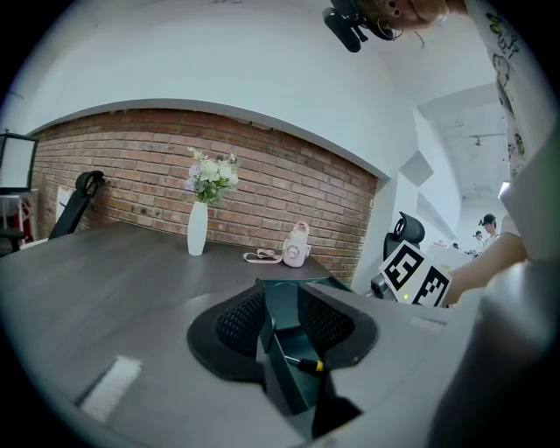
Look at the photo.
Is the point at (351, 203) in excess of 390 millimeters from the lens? yes
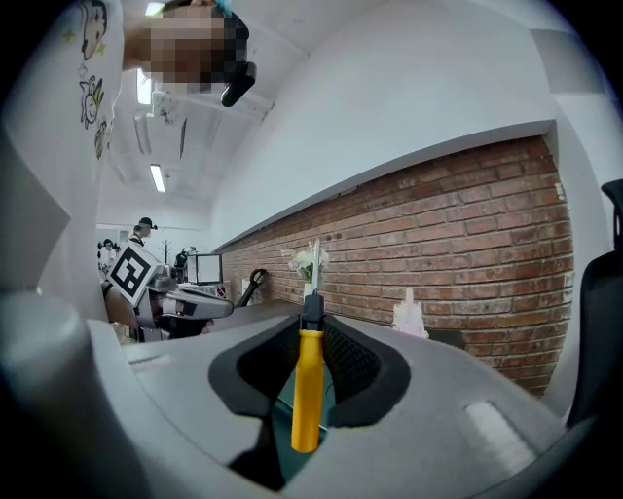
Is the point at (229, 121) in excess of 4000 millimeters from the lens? no
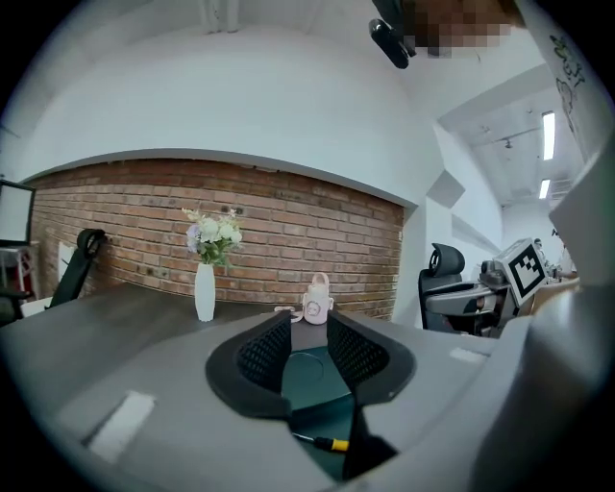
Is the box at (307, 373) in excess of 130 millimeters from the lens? yes
